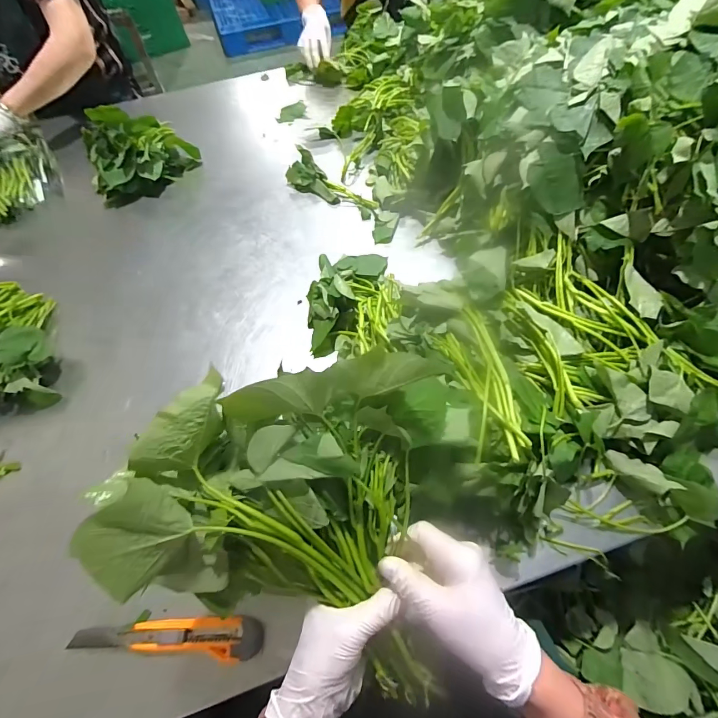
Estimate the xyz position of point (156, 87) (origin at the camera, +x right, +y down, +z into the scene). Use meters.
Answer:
(-0.979, -1.312, 1.859)

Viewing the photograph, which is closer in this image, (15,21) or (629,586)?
(629,586)

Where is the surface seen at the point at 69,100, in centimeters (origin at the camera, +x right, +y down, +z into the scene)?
(-61.2, -54.8, 81.4)

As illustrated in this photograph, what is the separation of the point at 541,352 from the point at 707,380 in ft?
0.597

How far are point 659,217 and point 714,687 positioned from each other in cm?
62.1

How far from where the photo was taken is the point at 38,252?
81.6cm

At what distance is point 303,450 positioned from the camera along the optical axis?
1.029ft

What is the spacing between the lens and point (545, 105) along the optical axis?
52.9 cm

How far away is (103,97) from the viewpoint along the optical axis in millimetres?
908

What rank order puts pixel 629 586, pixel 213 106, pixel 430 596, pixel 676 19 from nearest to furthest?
pixel 430 596 < pixel 676 19 < pixel 629 586 < pixel 213 106

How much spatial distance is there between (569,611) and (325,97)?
115.5cm

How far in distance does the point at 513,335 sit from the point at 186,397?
1.301ft

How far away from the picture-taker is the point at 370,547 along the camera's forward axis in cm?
33.5

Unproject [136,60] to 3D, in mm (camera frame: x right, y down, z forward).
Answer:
(-989, -1324, 1709)

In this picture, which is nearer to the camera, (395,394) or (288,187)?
(395,394)

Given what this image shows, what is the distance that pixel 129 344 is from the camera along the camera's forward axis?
61.4 cm

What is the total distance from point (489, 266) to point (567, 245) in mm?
134

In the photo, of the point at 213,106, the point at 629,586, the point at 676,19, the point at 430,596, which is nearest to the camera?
the point at 430,596

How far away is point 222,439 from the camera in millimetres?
334

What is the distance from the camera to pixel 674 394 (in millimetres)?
432

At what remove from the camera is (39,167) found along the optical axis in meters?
0.767

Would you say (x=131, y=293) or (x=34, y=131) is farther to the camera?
(x=34, y=131)

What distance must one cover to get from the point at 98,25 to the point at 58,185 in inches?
16.30
